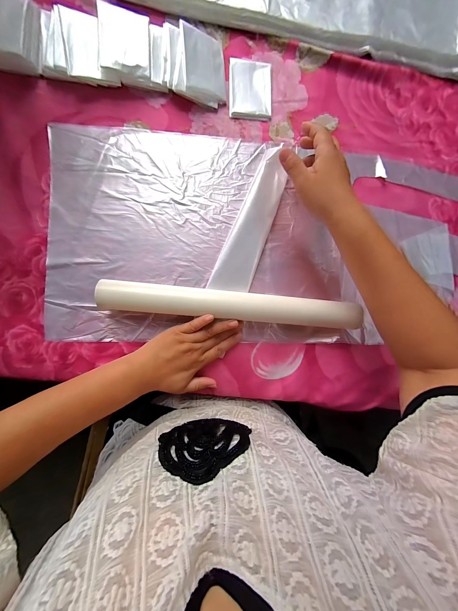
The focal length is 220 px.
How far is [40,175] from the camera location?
30.5 centimetres

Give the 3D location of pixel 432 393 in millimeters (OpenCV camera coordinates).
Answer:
(190, 82, 205)

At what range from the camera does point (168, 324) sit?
0.322 m

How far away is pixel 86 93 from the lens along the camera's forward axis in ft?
1.032

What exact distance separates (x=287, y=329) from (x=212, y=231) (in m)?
0.187

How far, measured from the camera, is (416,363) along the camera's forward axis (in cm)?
23.9

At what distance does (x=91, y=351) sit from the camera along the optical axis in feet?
1.014

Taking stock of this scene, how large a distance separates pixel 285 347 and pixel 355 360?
116mm

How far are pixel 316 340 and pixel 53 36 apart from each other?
55.1 cm

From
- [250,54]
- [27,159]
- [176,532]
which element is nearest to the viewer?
[176,532]

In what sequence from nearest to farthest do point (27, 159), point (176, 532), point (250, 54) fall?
point (176, 532)
point (27, 159)
point (250, 54)

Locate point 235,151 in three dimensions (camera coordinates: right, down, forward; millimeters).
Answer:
(11, -234, 335)

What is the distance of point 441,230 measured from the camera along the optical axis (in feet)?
1.166

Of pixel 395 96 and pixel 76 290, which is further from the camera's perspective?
pixel 395 96

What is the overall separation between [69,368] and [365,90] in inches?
24.58

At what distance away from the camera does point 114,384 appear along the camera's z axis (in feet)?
0.832

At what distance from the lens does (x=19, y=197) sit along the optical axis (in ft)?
0.997

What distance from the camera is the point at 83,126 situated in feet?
1.026

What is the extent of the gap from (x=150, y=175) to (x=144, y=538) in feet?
1.332

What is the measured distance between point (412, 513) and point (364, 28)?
616 millimetres

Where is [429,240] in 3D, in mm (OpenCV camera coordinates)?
(323, -105, 355)

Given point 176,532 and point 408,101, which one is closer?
point 176,532
